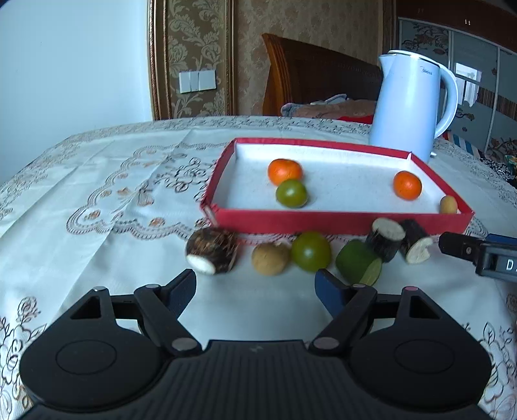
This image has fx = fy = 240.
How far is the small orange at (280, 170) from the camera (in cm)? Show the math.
Physical size ≈ 4.2 cm
Opposite edges: (268, 174), (300, 166)
Size in the image = √((300 - 268)² + (174 - 166)²) = 33 px
Distance from the camera = focal length × physical size / size in the image = 240 × 4.2 / 33 = 30.5 cm
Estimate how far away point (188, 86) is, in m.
0.875
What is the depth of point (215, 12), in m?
0.768
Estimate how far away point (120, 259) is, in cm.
19.7
